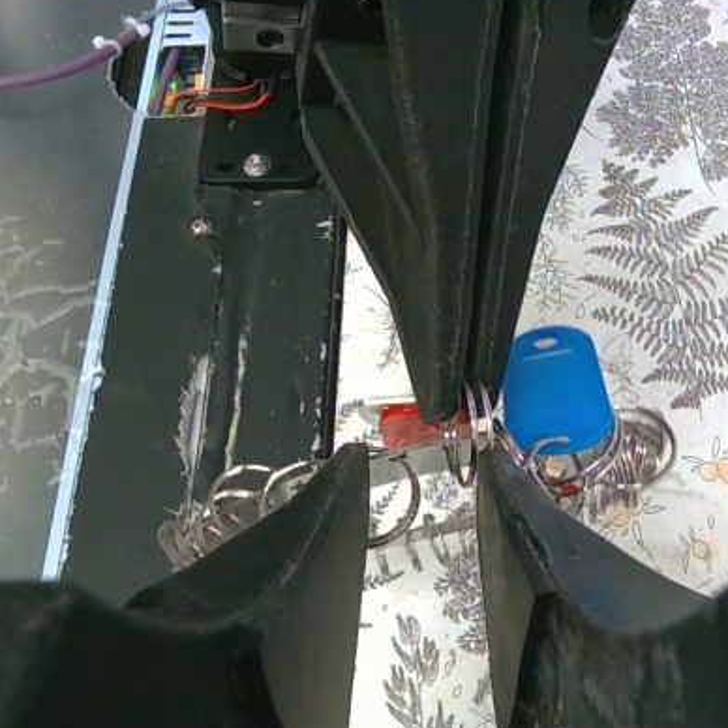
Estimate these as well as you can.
With a tolerance of 4.5 centimeters, is the gripper pointed at the blue tag at pixel 554,387? -> yes
Is the red tag at pixel 404,430 within a radius of 3 centimeters around the gripper fingertips? -> yes
how far do the fingers have to go forward to get to the blue tag at pixel 554,387 -> It's 1.4 centimeters.
